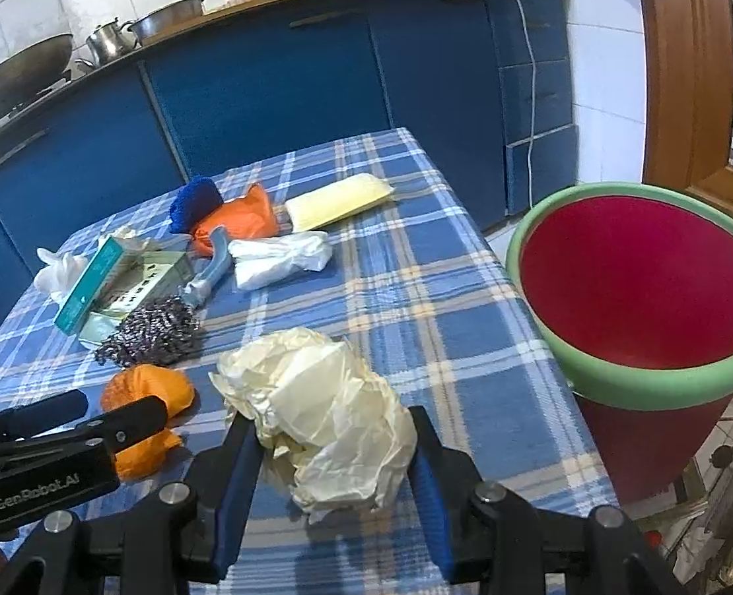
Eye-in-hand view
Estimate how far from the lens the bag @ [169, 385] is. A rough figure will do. 20 centimeters
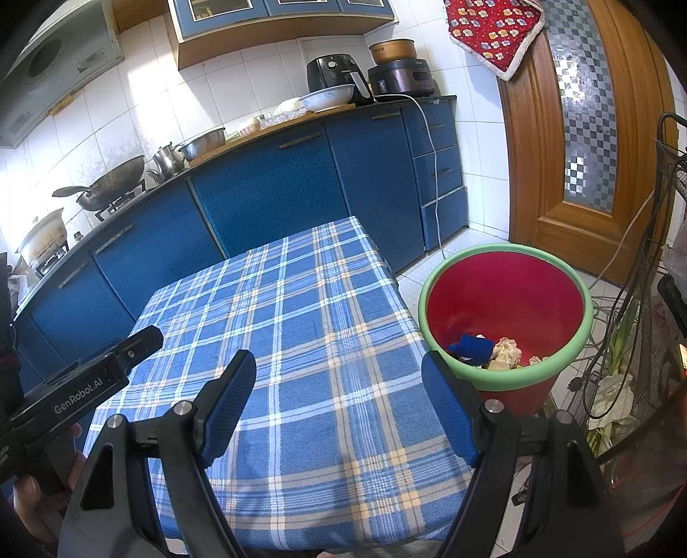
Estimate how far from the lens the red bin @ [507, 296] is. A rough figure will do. 40 centimeters
